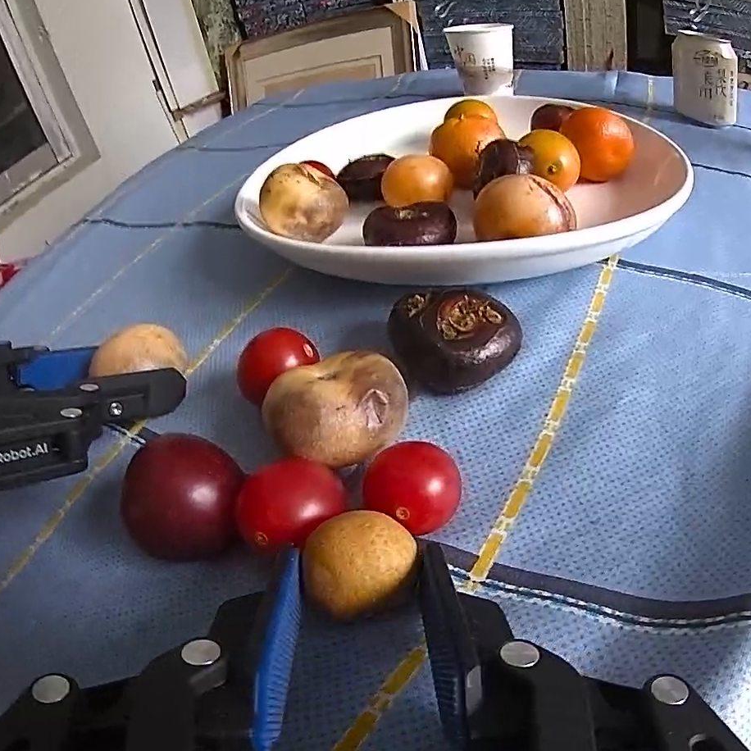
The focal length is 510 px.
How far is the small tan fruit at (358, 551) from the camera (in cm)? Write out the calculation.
True size ≈ 2.6 cm
Edges: (355, 509), (365, 616)
Size in the image = √((365 - 355)² + (616 - 509)²) = 107 px
Depth = focal length × true size / size in the image = 510 × 2.6 / 107 = 12.4 cm
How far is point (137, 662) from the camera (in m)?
0.129
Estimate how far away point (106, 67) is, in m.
1.023
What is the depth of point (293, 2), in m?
1.148
